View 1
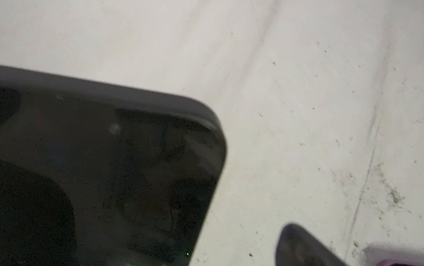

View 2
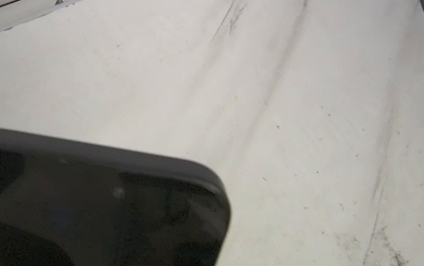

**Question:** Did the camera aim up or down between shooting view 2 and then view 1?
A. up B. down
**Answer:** B

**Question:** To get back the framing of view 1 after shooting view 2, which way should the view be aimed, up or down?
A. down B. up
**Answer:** A

